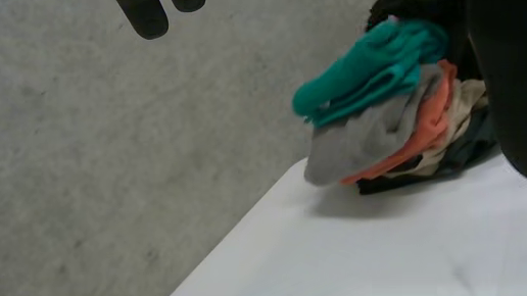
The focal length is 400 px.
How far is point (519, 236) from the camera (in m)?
0.418
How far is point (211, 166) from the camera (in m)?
0.829
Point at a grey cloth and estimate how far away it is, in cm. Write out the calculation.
Location: (354, 143)
Edge pixels: (364, 109), (391, 155)
Apparent span = sqrt((391 - 364)^2 + (155 - 109)^2) = 53 px
Real span ≈ 7.3 cm
Depth = focal length * real span / apparent span = 400 * 7.3 / 53 = 55.1 cm
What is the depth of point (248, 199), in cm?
88.3
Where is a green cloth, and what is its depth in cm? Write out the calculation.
Location: (380, 67)
Edge pixels: (351, 49), (390, 96)
Apparent span = sqrt((390 - 351)^2 + (96 - 49)^2) = 61 px
Real span ≈ 8.4 cm
Depth = focal length * real span / apparent span = 400 * 8.4 / 61 = 55.1 cm
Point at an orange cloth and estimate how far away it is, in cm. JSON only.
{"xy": [430, 133], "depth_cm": 53.9}
